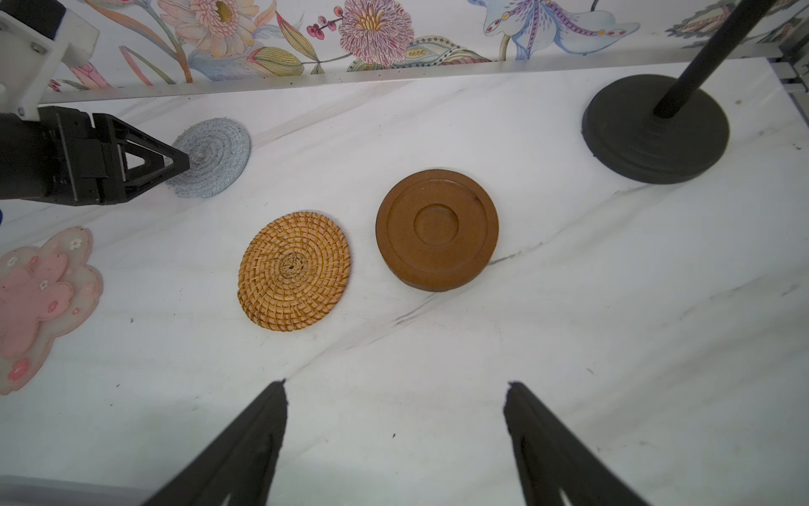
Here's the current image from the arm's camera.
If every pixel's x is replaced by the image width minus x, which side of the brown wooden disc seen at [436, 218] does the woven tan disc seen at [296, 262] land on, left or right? right
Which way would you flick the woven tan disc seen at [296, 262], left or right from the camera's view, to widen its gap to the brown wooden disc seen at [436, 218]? left
